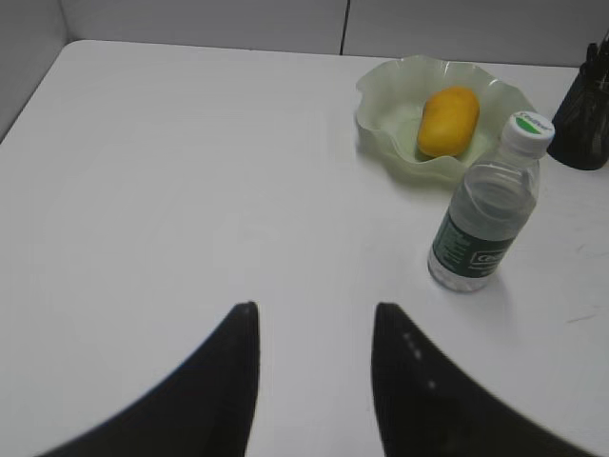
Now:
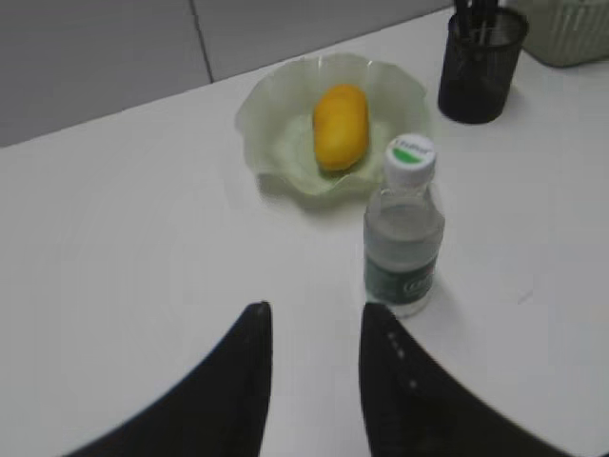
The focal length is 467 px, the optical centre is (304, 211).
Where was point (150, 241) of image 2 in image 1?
[251, 156]
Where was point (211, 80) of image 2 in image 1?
[341, 52]
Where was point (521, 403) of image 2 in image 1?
[543, 398]
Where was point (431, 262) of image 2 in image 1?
[510, 240]
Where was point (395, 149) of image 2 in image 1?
[519, 118]
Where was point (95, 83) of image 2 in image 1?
[246, 18]
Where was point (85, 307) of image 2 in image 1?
[182, 185]
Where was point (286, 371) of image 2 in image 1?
[337, 295]
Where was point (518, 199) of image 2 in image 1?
[594, 238]
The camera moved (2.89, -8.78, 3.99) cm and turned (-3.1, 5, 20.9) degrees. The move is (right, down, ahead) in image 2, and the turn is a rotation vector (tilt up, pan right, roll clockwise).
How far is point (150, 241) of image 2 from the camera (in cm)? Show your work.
In image 1: (251, 156)
Lens distortion: small
Without the rotation = (251, 156) rotated by (3.1, -5, -20.9) degrees = (188, 160)
Shift in y = 160 - 241 = -81 px
Pixels from centre = 160 - 211 = -51 px
Depth = (focal length * move down - pixels from centre * move ahead) / shift = (467 * (-8.78) - (-51) * 3.99) / (-81) = (-4100.26 - (-203.49)) / (-81) = -3896.77 / (-81) = 48.1 cm
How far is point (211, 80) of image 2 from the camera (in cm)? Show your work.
In image 1: (341, 52)
Lens distortion: small
Without the rotation = (341, 52) rotated by (3.1, -5, -20.9) degrees = (236, 28)
Shift in y = 28 - 80 = -52 px
Pixels from centre = 28 - 211 = -183 px
Depth = (focal length * move down - pixels from centre * move ahead) / shift = (467 * (-8.78) - (-183) * 3.99) / (-52) = (-4100.26 - (-730.17)) / (-52) = -3370.09 / (-52) = 64.8 cm
